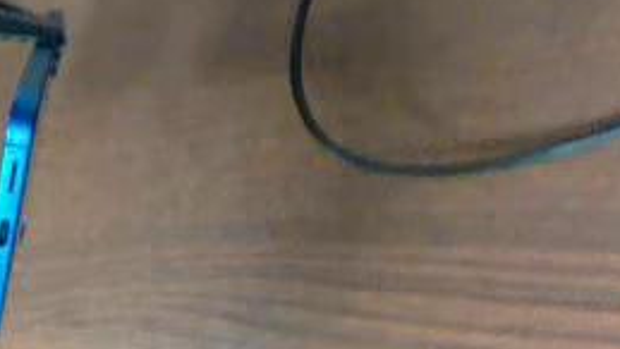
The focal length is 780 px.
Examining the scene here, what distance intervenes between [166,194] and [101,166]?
5.3cm

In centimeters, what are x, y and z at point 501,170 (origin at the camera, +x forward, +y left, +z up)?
(29.3, -6.5, 0.2)

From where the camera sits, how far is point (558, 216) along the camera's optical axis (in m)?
0.28

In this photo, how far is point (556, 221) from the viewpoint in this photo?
11.07 inches

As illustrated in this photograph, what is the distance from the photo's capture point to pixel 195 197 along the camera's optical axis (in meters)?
0.37

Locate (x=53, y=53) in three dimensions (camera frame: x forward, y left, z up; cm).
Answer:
(25.2, 8.7, 4.1)

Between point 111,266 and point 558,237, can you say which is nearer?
point 558,237

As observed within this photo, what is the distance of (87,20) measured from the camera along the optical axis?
1.420 feet

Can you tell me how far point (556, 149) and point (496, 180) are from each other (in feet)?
0.07

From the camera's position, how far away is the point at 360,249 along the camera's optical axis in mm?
320

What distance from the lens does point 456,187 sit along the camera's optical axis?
30.1 cm

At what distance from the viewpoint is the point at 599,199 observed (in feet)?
0.90

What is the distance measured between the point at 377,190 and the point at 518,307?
67mm

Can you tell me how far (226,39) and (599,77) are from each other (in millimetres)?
166

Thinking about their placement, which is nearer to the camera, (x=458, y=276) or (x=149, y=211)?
(x=458, y=276)

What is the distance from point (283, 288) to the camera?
13.24 inches

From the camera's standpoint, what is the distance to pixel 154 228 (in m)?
0.38

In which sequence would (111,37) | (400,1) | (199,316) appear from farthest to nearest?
(111,37) → (199,316) → (400,1)

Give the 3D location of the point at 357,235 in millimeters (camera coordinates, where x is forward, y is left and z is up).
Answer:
(320, -17, -24)

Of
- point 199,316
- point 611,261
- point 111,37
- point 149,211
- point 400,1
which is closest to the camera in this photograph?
point 611,261

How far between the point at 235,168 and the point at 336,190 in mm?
54

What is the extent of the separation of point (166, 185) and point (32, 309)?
0.12 meters

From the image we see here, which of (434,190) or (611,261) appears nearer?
(611,261)
